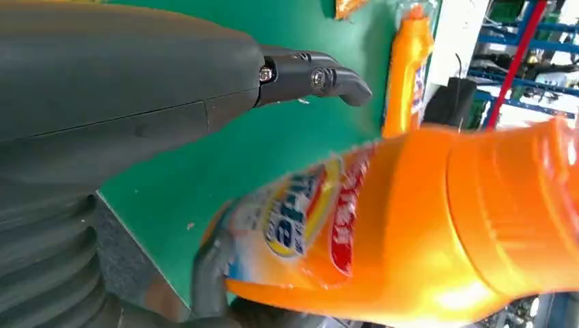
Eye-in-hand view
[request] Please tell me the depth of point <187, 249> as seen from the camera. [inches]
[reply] Roughly 12.9 inches from the viewpoint.
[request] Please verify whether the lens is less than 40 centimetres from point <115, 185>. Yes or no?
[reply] yes
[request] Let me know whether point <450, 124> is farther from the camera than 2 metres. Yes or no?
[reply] no
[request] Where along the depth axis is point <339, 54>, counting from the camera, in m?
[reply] Roughly 0.407 metres.
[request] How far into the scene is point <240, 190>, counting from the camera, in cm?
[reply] Point <240, 190> sits about 35.9 centimetres away.
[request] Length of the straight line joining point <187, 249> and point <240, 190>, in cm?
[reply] I'd say 8.9 centimetres.
